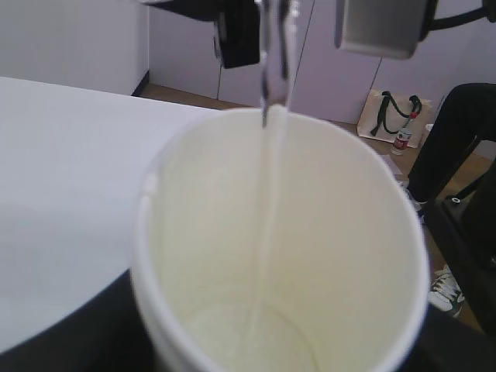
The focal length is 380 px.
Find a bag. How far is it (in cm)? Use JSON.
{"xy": [386, 112], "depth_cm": 203.7}
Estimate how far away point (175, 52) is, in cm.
195.2
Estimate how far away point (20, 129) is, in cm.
38.4
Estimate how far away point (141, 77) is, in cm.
190.0
